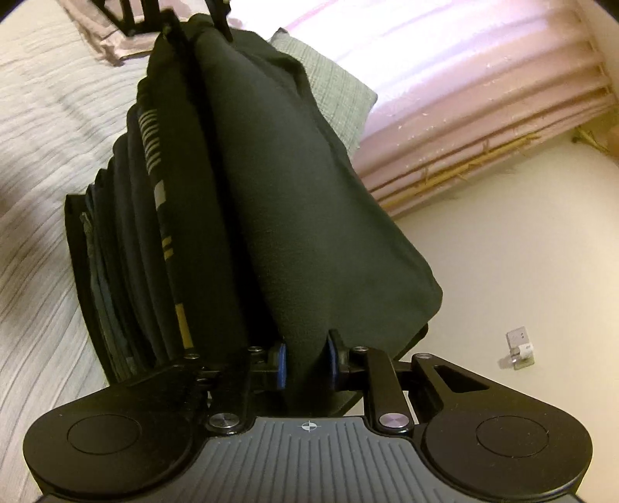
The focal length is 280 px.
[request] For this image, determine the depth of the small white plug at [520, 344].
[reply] 36.6 in
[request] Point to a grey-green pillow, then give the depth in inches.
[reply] [341, 96], 29.3 in
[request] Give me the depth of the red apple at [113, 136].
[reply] Can't see any red apple
